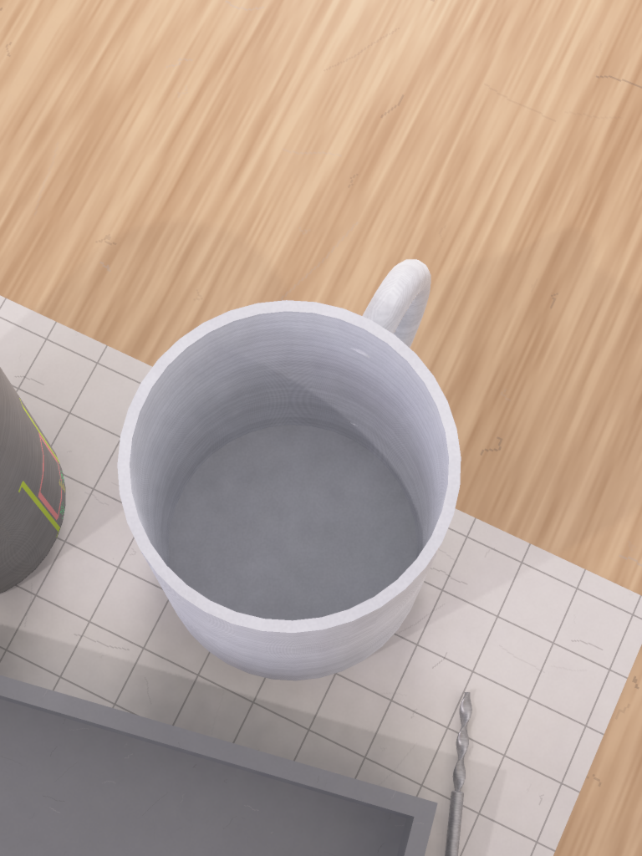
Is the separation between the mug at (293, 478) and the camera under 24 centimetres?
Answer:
No.
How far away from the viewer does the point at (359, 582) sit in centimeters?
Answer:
45.3 centimetres.
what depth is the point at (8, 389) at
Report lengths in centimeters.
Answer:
37.8 centimetres.
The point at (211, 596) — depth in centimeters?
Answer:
45.1 centimetres.
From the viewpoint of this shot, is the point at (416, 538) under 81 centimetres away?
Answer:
Yes.
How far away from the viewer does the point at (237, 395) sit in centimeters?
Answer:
42.4 centimetres.
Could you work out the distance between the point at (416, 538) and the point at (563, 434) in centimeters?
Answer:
6.2 centimetres.
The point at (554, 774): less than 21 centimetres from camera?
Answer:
No.
